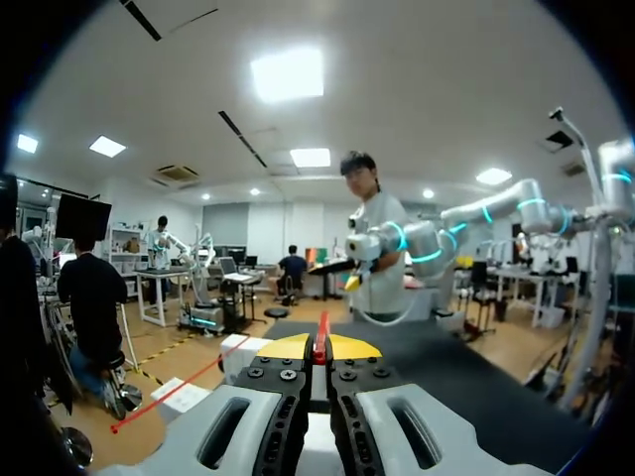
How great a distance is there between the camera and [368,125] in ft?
7.568

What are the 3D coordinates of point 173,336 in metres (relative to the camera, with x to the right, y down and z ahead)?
(-1.855, 1.136, 1.948)

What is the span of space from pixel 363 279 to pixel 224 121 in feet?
8.346

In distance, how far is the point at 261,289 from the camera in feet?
17.196

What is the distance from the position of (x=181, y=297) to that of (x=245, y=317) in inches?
53.50

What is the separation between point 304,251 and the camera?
5091 millimetres

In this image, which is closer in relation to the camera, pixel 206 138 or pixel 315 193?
pixel 206 138

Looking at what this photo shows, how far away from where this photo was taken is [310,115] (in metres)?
2.120

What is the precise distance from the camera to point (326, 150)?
3002 millimetres

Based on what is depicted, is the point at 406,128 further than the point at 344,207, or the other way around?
the point at 344,207

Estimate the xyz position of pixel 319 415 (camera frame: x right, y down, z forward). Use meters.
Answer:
(-0.003, 0.195, 0.184)

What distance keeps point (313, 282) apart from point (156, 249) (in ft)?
11.558

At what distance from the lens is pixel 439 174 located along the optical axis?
11.823ft

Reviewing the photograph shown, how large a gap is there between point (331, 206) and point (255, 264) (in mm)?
2410

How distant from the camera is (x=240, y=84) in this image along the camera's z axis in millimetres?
1463

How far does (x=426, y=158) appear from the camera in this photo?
3.033m

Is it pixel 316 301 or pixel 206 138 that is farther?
pixel 316 301
